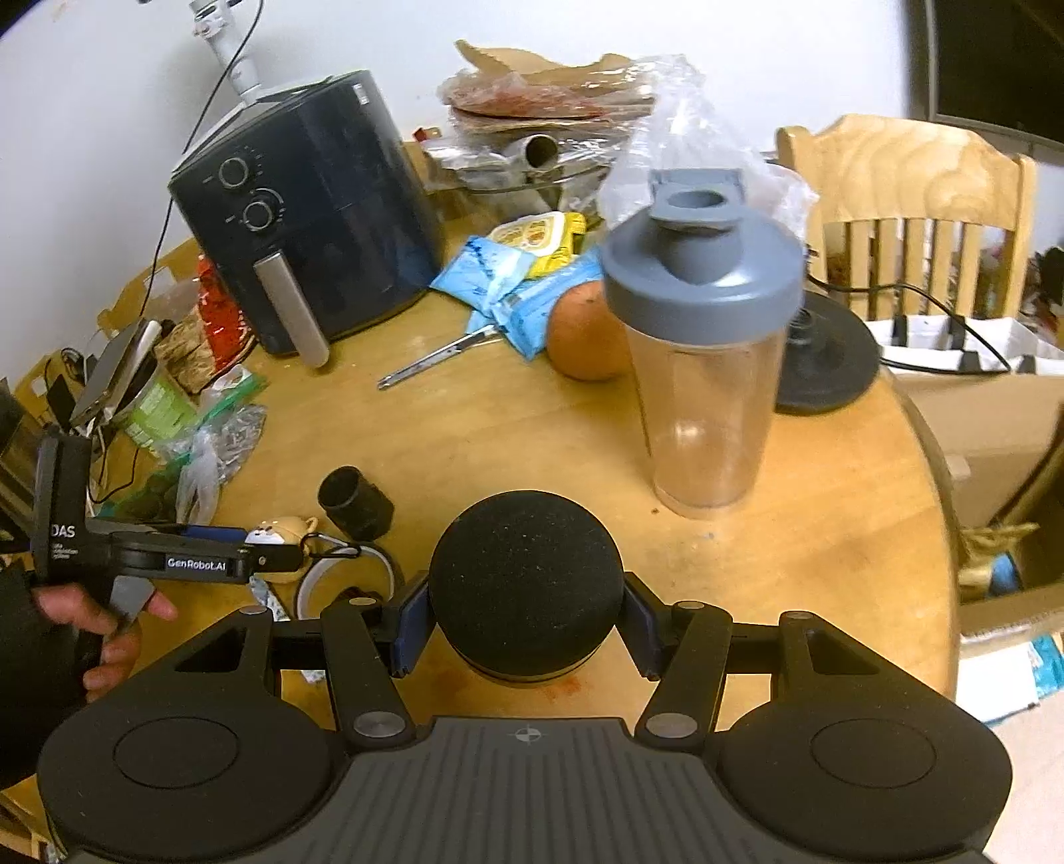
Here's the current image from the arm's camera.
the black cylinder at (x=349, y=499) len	6.0 centimeters.
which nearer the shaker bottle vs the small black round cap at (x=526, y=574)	The small black round cap.
